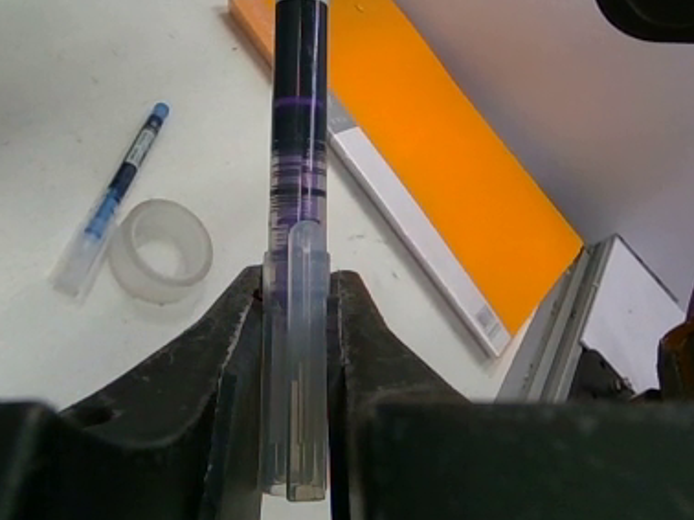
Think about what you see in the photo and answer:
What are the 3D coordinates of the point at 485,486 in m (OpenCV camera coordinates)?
(0.006, 0.010, 0.033)

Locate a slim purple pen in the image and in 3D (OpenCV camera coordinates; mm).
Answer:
[302, 89], at (-8, -29, 121)

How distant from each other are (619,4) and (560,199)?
49.6 cm

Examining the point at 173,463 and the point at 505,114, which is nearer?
the point at 173,463

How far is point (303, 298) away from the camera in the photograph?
11.7 centimetres

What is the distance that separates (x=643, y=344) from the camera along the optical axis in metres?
0.660

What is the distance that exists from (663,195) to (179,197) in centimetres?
49.7

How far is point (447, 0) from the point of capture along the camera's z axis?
68.5 centimetres

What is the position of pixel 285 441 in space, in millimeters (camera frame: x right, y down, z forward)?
(-10, 28, 114)

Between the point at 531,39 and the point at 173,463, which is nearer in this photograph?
the point at 173,463

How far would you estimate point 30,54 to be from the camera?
1.261ft

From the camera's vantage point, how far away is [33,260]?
0.327m

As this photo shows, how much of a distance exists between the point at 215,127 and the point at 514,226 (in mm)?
286

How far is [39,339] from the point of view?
0.311 metres

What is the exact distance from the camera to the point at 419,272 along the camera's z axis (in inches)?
19.86

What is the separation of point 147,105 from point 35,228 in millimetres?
120

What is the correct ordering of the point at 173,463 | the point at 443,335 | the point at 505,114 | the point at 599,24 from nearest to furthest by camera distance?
the point at 173,463 → the point at 443,335 → the point at 599,24 → the point at 505,114

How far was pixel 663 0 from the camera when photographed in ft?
0.796
